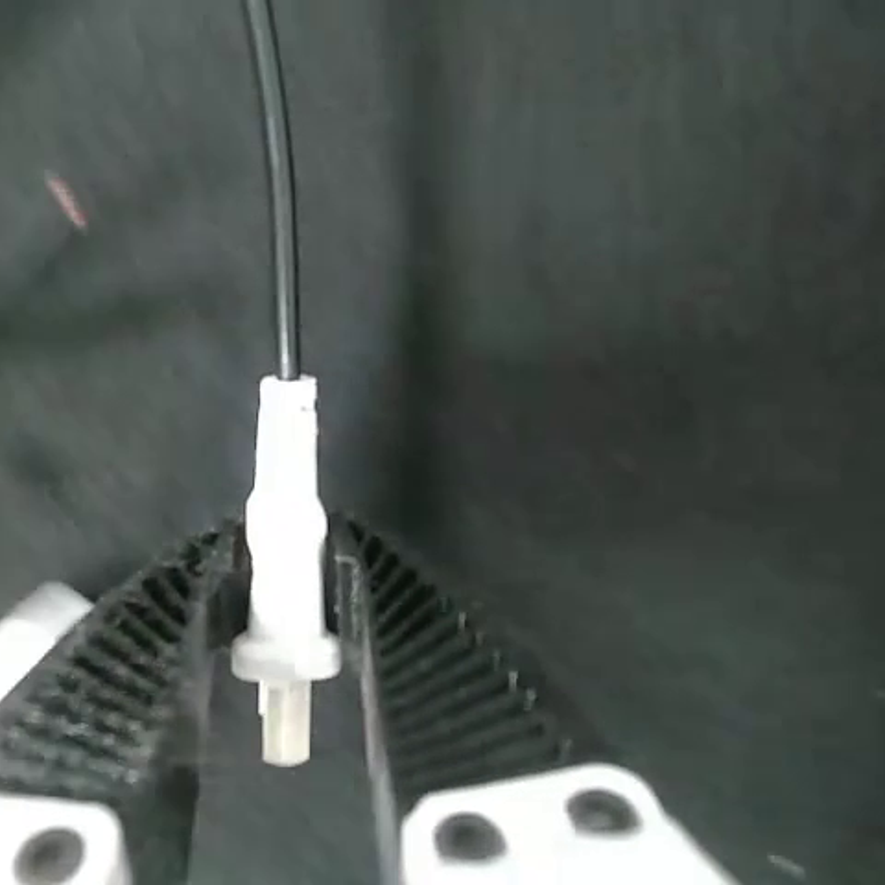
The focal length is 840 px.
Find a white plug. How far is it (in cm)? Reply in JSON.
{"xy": [288, 649], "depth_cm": 12.4}
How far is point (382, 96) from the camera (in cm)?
13.4
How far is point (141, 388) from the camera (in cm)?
14.5
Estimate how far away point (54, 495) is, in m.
0.150
